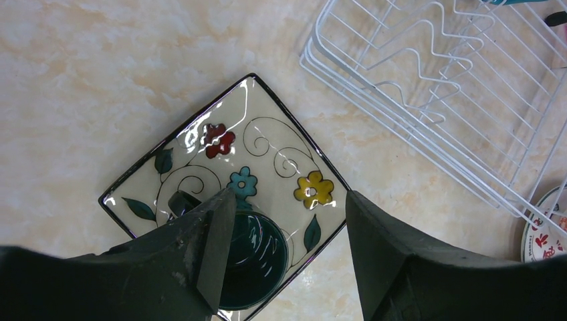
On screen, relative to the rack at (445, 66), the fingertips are lower.
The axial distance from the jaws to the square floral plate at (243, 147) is 142 mm.
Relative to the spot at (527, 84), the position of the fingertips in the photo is lower.
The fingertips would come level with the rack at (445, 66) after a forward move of 285 mm.
